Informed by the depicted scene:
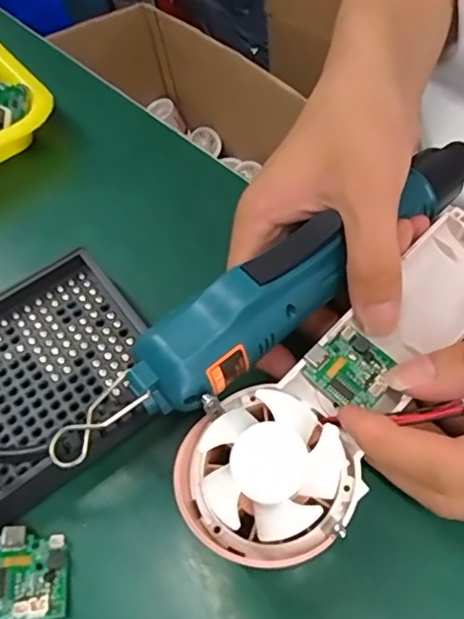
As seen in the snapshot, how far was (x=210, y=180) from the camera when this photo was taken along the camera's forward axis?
0.325 m

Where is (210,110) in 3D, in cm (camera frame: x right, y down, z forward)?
(-3.7, -37.0, 99.8)

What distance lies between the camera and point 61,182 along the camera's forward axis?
33.1cm

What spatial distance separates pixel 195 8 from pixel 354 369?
1.496 m

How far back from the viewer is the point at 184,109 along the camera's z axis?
1.060 meters

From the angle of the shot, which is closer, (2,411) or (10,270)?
(2,411)

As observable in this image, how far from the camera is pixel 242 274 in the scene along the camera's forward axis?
0.676ft

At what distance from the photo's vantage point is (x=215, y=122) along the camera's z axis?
101.4 cm

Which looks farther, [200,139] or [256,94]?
[200,139]

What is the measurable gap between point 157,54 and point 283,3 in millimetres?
259

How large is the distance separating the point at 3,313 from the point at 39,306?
0.054 feet

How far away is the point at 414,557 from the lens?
0.713ft

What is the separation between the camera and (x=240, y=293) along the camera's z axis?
203 mm

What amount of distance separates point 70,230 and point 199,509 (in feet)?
0.602

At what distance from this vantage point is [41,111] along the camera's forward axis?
12.85 inches

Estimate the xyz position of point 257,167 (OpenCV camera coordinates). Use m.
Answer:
(0.047, -0.256, 0.964)

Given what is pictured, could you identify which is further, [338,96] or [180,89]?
[180,89]

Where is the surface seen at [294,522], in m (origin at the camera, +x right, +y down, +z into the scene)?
(0.021, 0.070, 0.180)

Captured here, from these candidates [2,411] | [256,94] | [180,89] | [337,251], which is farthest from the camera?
[180,89]

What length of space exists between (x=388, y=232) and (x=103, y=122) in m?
0.218

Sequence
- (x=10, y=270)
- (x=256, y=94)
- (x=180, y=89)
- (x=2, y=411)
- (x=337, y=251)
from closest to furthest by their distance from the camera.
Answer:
(x=337, y=251)
(x=2, y=411)
(x=10, y=270)
(x=256, y=94)
(x=180, y=89)

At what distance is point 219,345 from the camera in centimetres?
20.1

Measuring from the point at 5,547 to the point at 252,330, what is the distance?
12.6 centimetres
